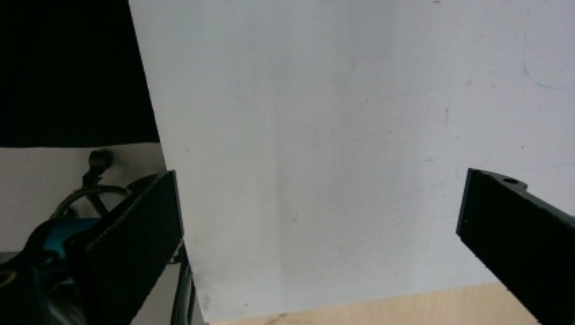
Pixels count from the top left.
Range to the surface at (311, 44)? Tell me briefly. Looks like 22.4 centimetres.
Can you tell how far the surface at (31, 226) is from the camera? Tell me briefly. The surface at (31, 226) sits about 95.7 centimetres away.
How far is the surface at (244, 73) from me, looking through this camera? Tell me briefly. Close to 22.6 centimetres.
